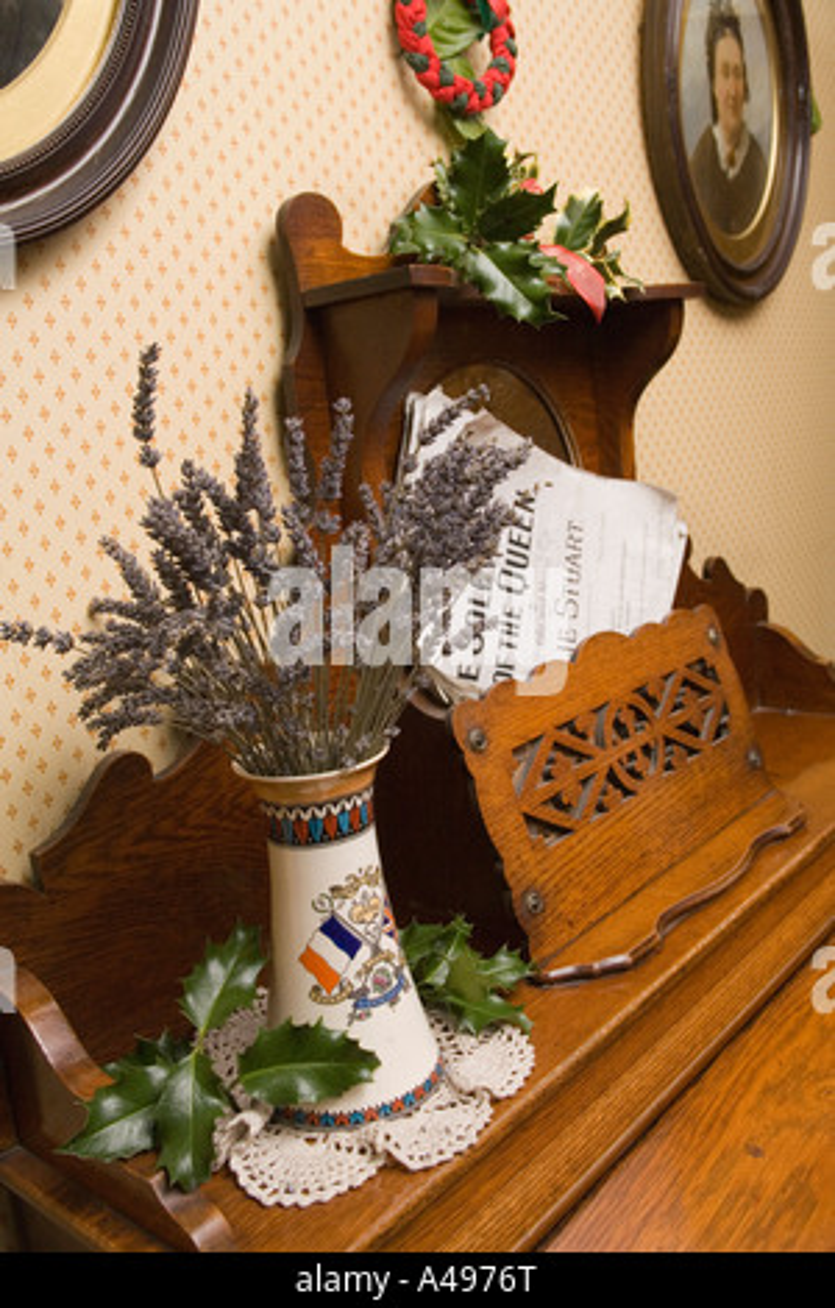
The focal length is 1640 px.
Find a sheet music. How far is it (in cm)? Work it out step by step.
Position in the image: (555, 560)
Edges: (477, 694), (585, 471)
Apparent span = √((585 - 477)² + (694 - 471)²) = 248 px
True span ≈ 19.3 cm
Depth = focal length × true span / apparent span = 1640 × 19.3 / 248 = 127.6 cm
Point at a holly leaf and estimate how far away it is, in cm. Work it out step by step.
Position in the image: (304, 1064)
Edges: (240, 1070), (377, 1058)
Apparent span = √((377 - 240)² + (1070 - 1058)²) = 138 px
True span ≈ 7.1 cm
Depth = focal length × true span / apparent span = 1640 × 7.1 / 138 = 84.4 cm
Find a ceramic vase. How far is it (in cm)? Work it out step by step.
Position in the image: (340, 942)
Edges: (304, 777), (382, 1120)
Apparent span = √((382 - 304)² + (1120 - 777)²) = 352 px
True span ≈ 18.7 cm
Depth = focal length × true span / apparent span = 1640 × 18.7 / 352 = 87.1 cm
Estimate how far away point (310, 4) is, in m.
1.15
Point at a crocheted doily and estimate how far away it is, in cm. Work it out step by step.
Position in the image: (377, 1142)
Edges: (215, 1150), (530, 1072)
Apparent span = √((530 - 215)² + (1150 - 1072)²) = 325 px
True span ≈ 17.1 cm
Depth = focal length × true span / apparent span = 1640 × 17.1 / 325 = 86.3 cm
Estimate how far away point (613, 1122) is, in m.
0.93
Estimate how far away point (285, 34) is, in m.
1.14
